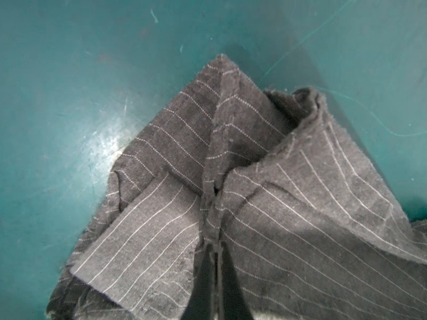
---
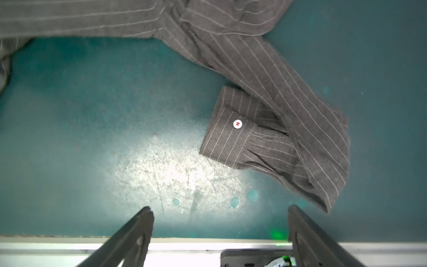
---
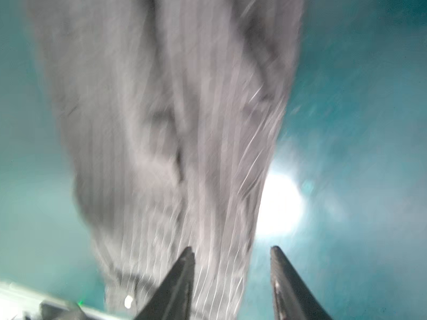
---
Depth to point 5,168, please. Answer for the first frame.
10.4 cm, roughly.
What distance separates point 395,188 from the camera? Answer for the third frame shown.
Maybe 15.0 cm.
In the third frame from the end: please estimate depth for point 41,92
Somewhere near 9.3 cm.
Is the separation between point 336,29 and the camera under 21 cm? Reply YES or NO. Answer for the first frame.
YES
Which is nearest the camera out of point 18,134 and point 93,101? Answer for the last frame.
Closer: point 93,101
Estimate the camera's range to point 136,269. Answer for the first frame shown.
Its depth is about 11.8 cm.
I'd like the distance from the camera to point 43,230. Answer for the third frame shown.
Depth: 35.8 cm.
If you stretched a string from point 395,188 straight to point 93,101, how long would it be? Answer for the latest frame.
Approximately 31.6 cm.
